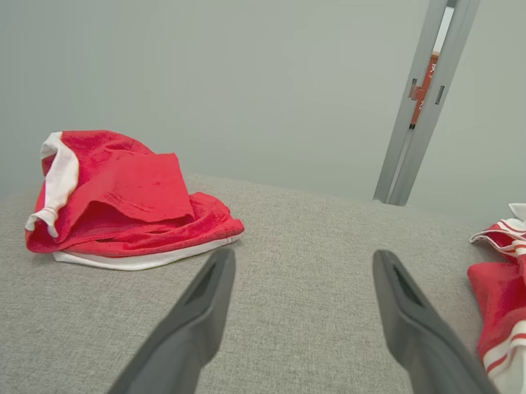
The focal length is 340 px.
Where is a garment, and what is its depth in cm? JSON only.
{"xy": [122, 217], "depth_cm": 28.9}
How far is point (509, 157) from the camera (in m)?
0.72
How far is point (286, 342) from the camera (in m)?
0.24
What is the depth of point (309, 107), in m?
0.70
